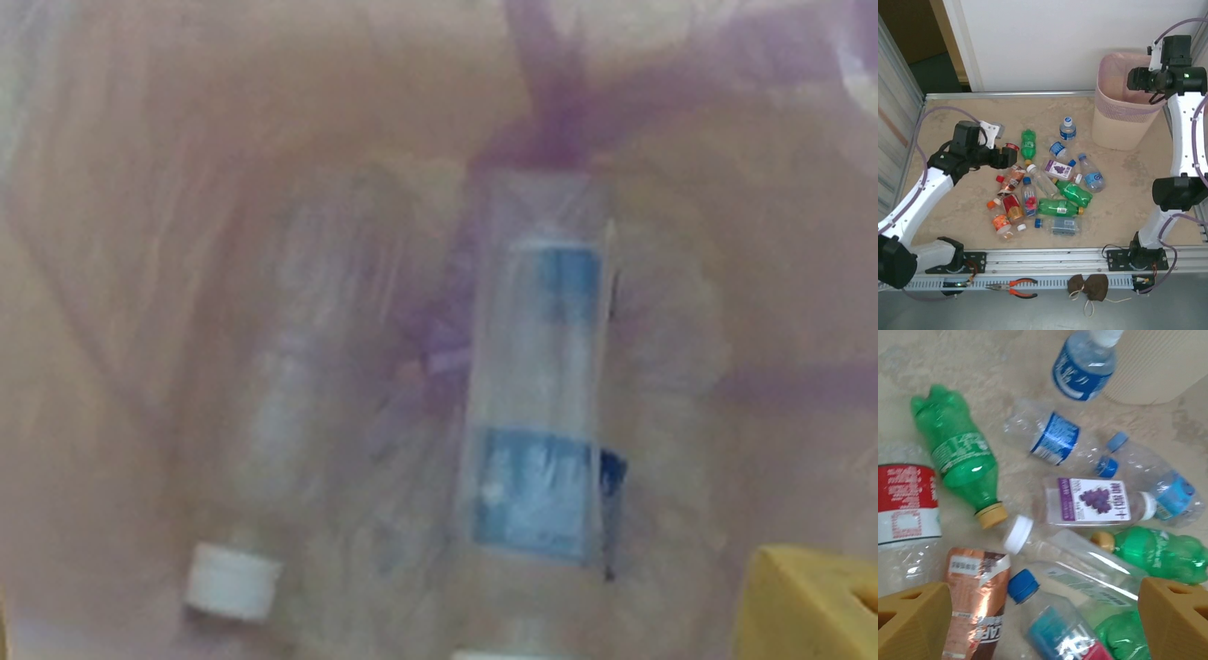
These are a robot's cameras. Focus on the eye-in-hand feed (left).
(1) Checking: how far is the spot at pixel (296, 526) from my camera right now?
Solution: The spot at pixel (296, 526) sits about 44.5 centimeters away.
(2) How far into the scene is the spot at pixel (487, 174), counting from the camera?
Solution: I'd say 47.4 centimeters.
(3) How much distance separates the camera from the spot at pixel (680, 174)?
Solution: I'd say 42.9 centimeters.
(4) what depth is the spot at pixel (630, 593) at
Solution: 43.4 centimeters or so.
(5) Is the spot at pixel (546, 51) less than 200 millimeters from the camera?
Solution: no
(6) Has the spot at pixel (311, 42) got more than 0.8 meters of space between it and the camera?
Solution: no
